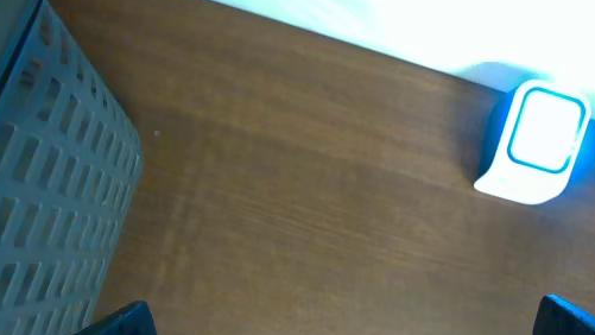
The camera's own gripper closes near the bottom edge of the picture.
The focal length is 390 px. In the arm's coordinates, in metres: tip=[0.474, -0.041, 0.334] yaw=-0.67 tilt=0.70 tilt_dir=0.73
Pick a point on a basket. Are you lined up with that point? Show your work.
Basket: pixel (52, 137)
Spot straight below the gripper: (301, 284)
Offset right in the image ≈ -0.168 m
Offset up in the image ≈ 0.094 m
Image right, in the arm's axes = (cos(yaw), sin(yaw)) = (cos(-0.67), sin(-0.67)) = (0.784, -0.621)
Image up, in the arm's axes = (-sin(yaw), cos(yaw)) = (0.621, 0.784)
Move = offset right × image right + offset up × image up = -0.168 × (0.784, -0.621) + 0.094 × (0.621, 0.784) = (-0.073, 0.178) m
Goal = tip + move = (0.474, -0.041) + (-0.073, 0.178) = (0.401, 0.137) m
Length of the move = √((-0.073)² + 0.178²) = 0.192 m
Lined up (within 0.02 m)? 0.192 ≥ 0.02, so no
